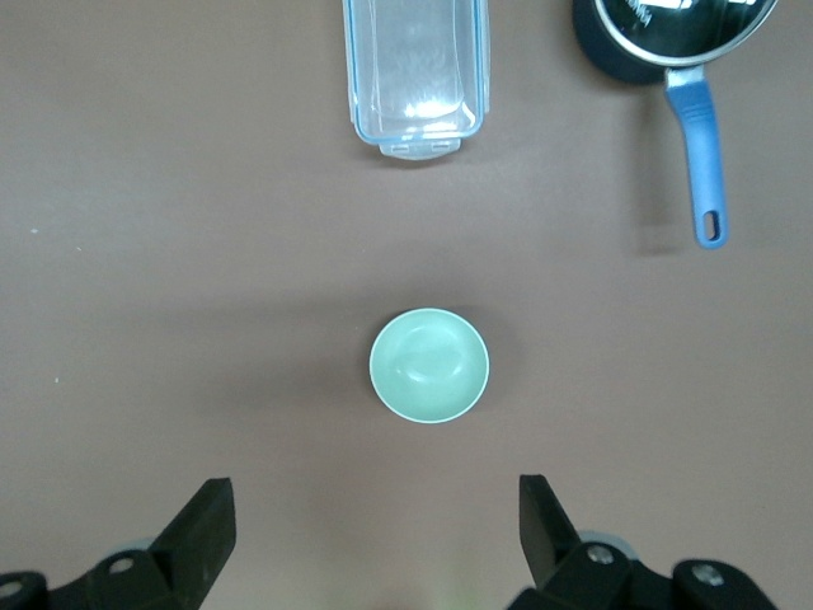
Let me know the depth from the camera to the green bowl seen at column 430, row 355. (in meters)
0.599
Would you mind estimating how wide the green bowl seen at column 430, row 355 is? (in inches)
5.4
